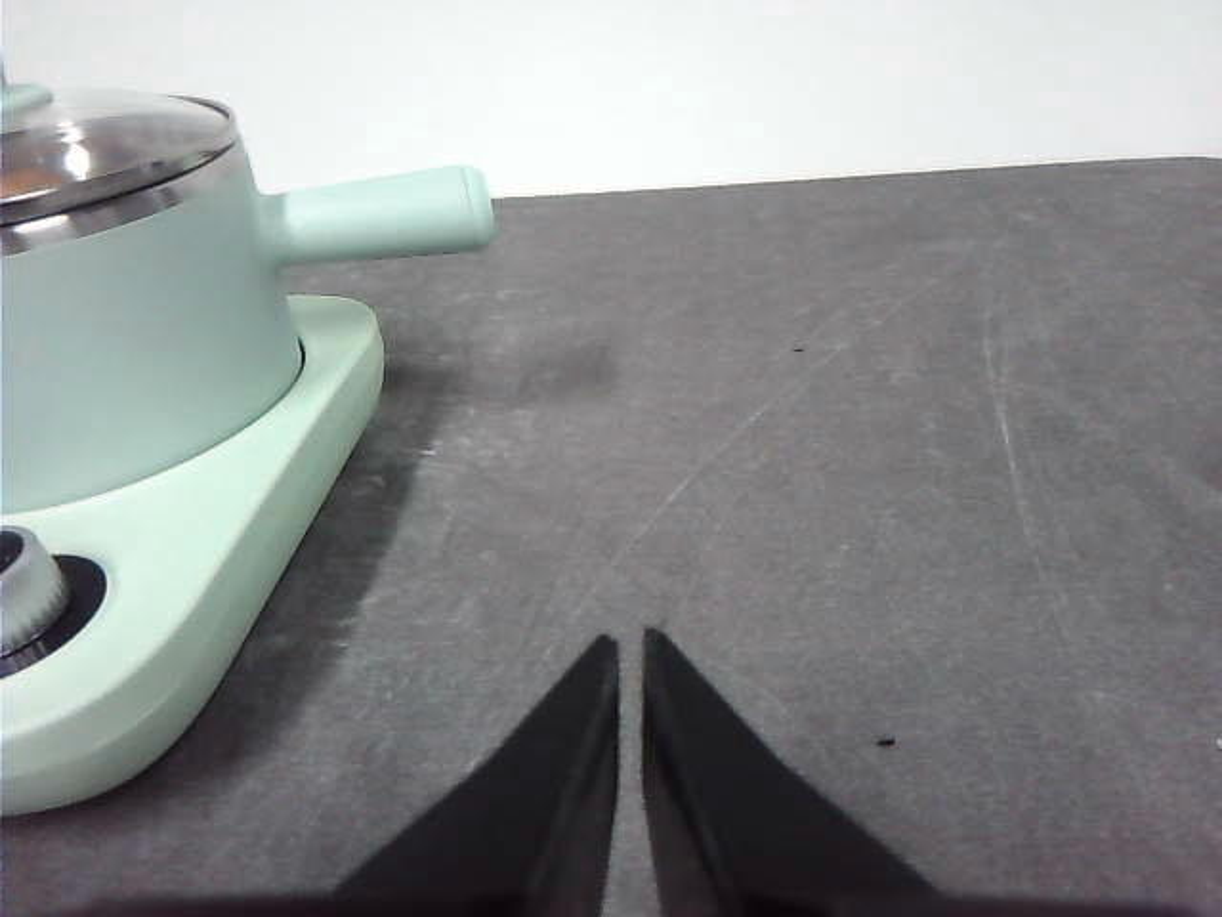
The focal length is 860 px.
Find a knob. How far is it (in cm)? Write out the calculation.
Pixel: (31, 581)
Edge pixels: (34, 535), (34, 639)
Size in the image = 639 - 535 = 104 px
Actual size: about 2.7 cm
Distance = focal length * actual size / size in the image = 860 * 2.7 / 104 = 22.3 cm
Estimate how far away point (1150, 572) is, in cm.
29.6
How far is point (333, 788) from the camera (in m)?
0.246
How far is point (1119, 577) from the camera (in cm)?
29.5
